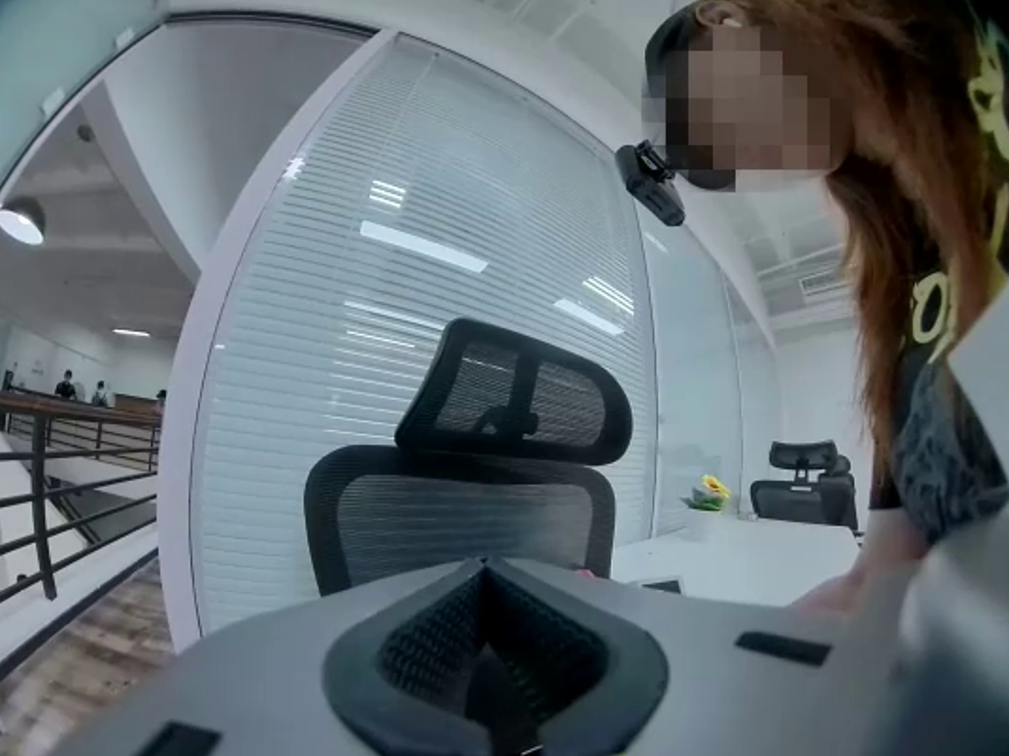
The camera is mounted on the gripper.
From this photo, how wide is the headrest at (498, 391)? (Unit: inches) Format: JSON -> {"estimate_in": 6.6}
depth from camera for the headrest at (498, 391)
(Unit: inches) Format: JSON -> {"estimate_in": 13.9}
